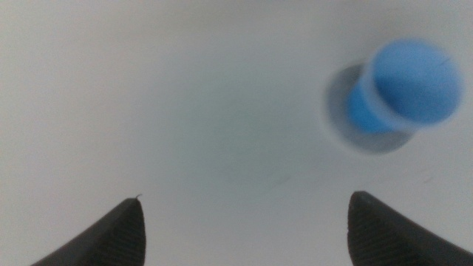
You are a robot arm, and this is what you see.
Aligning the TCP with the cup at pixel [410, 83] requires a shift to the right.
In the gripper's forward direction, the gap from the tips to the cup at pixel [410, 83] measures 6.8 in.
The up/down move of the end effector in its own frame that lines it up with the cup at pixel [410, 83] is 0.2 in up.
